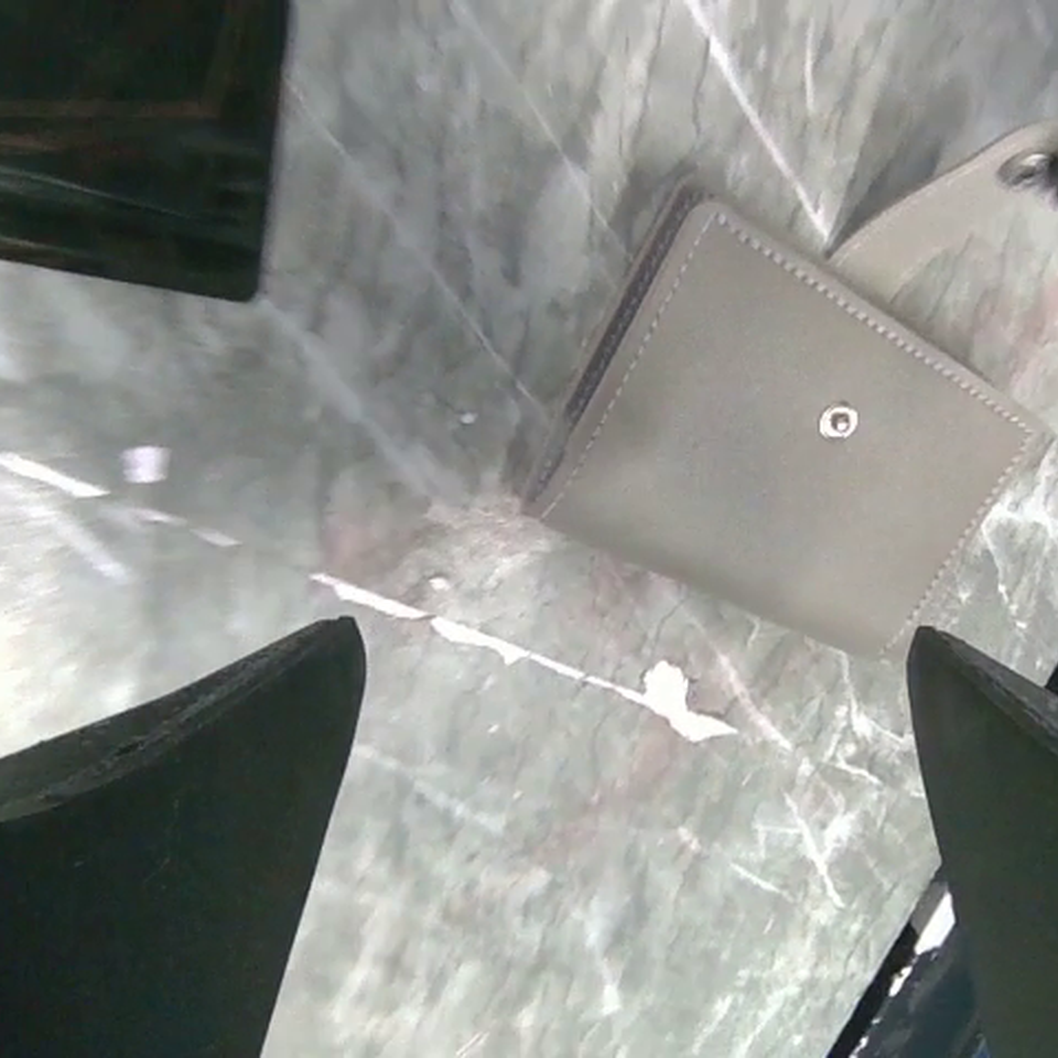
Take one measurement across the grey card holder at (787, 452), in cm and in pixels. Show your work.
True size ≈ 7.3 cm
Opposite edges: (706, 590), (865, 301)
Size in the image = √((865 - 706)² + (590 - 301)²) = 330 px
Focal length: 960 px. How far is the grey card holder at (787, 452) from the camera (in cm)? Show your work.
Distance = focal length · true size / size in the image = 960 · 7.3 / 330 = 21.2 cm
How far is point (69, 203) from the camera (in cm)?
15.4
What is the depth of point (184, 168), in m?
0.157
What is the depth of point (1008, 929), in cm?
10.6
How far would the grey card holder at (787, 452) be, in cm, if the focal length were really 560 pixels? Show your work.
Distance = focal length · true size / size in the image = 560 · 7.3 / 330 = 12.4 cm
